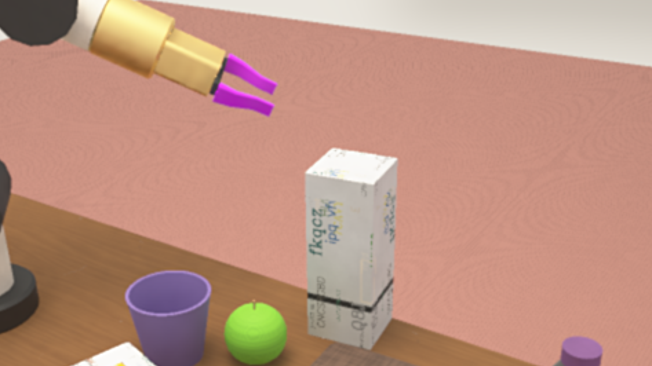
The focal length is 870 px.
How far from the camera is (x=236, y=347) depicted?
2.795 ft

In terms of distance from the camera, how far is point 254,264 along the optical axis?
9.627 ft

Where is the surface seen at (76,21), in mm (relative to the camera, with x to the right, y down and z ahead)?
(-251, -163, 864)

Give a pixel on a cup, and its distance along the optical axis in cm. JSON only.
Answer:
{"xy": [170, 332], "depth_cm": 83.6}

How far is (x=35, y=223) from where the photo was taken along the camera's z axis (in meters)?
1.170

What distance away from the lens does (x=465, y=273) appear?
2.882m

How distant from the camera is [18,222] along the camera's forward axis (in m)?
1.174

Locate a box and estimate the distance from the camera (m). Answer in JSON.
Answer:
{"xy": [350, 246], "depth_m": 0.860}

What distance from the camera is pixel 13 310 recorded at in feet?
3.030

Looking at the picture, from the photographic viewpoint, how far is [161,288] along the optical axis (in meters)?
0.900

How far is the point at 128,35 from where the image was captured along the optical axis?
87.1cm
